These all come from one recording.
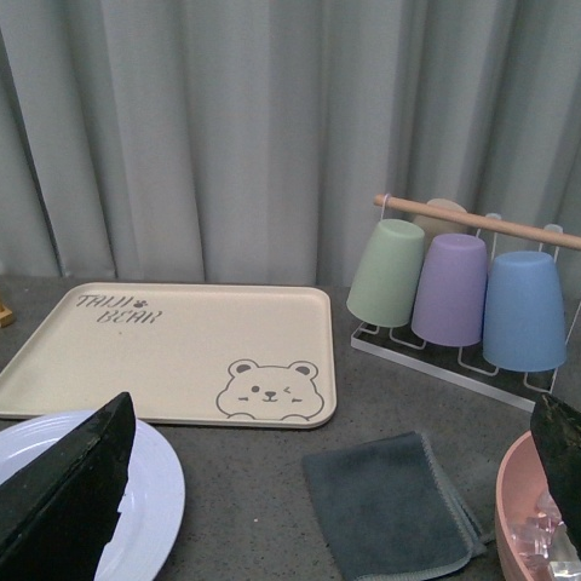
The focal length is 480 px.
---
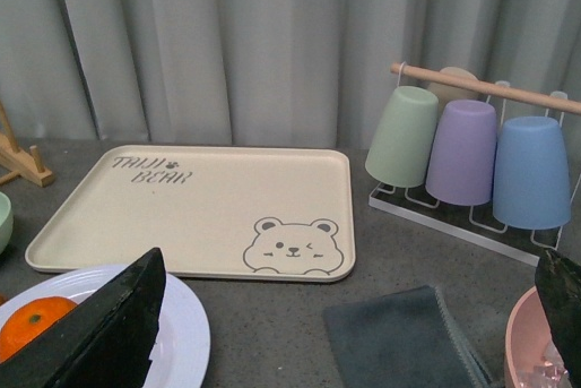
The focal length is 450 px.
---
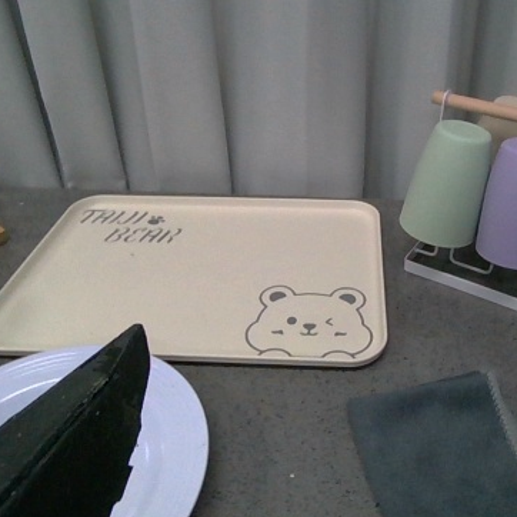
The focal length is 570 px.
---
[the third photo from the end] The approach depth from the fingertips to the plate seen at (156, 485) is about 7.4 in.
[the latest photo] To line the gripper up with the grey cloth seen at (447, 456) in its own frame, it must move 10.9 in down.
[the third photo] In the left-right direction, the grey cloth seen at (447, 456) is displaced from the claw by 3.0 in right.
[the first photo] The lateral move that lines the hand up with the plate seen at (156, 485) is 4.5 in left.
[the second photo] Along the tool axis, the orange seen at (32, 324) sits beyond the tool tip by 6.5 in.
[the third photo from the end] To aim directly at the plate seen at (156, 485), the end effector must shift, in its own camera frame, down.
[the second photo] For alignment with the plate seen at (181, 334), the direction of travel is left.
